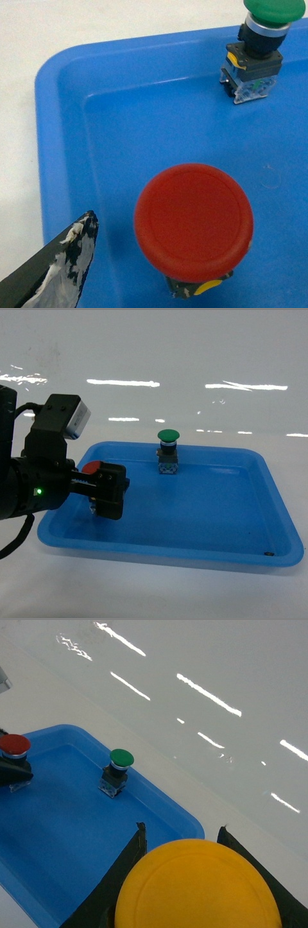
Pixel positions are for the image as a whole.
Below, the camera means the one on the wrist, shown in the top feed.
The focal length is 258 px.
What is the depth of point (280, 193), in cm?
17.1
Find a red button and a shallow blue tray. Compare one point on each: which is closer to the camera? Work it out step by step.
Red button: pixel (194, 222), depth ≈ 8.0 cm
Shallow blue tray: pixel (47, 128), depth ≈ 14.7 cm
Comparison: 8.0 < 14.7
Closer: red button
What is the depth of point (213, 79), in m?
0.221
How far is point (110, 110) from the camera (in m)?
0.196
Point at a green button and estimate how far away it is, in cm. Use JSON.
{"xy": [261, 54], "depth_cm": 17.7}
